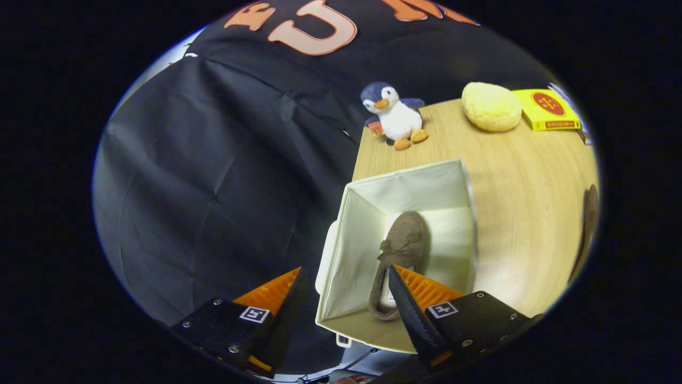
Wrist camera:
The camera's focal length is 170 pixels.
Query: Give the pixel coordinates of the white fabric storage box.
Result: (373, 213)
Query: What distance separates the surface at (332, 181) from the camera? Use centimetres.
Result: about 90.6 cm
